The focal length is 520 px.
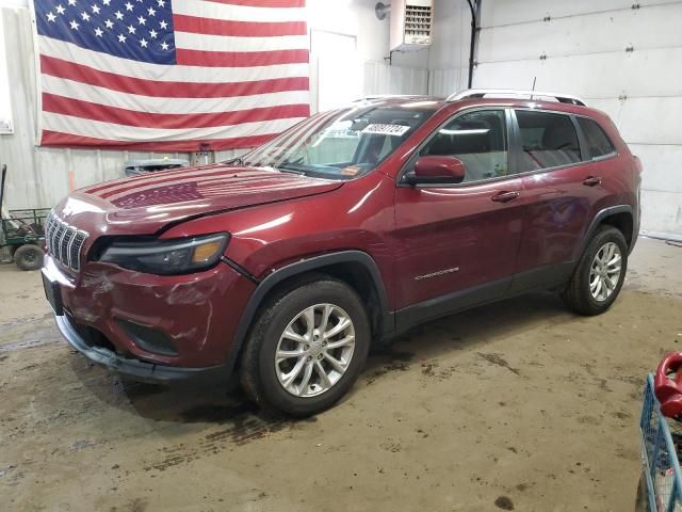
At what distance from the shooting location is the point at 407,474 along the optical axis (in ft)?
7.38

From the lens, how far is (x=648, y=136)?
7.38m

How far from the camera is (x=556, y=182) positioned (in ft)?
11.4

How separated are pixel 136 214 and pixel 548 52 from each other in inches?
303

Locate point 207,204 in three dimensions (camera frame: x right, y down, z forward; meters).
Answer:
(-0.59, -0.23, 2.30)

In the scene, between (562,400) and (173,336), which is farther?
(562,400)

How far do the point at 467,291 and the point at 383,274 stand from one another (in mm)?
701

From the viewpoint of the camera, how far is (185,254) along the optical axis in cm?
216

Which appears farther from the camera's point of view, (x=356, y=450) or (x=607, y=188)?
(x=607, y=188)

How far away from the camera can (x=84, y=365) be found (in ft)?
10.4

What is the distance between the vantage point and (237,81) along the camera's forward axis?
6.94 meters

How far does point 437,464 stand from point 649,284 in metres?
3.88

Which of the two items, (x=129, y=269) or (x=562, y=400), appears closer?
(x=129, y=269)

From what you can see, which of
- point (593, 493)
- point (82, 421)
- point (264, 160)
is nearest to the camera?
point (593, 493)

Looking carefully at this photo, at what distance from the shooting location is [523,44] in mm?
8312

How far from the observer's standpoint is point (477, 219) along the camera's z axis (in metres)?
3.04

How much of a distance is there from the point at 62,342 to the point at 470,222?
9.08 feet

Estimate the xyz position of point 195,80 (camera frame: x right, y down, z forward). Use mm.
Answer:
(-1838, -2215, 6586)

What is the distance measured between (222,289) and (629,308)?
3.62 meters

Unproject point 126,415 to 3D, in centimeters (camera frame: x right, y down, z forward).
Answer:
(-109, 81, 264)

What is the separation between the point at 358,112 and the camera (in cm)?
338

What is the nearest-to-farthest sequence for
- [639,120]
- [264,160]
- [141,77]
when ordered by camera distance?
1. [264,160]
2. [141,77]
3. [639,120]

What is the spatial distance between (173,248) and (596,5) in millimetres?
7761
